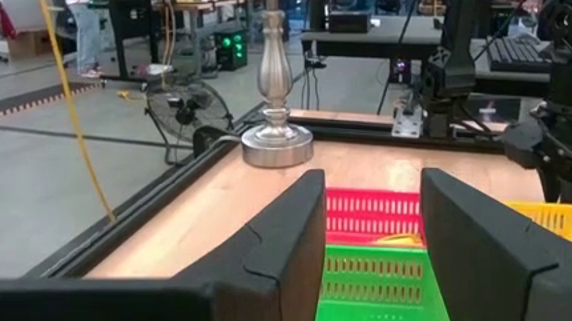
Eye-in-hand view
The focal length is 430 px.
the green basket at (382, 305) forward distance from tips along the tool axis (cm):
23
gripper translation to the red basket at (370, 215) (cm; use signs: + is right and up and forward):
[4, -25, 36]
lateral and vertical TCP move to the green basket at (382, 305) (cm; count right and up as positive):
[4, -26]
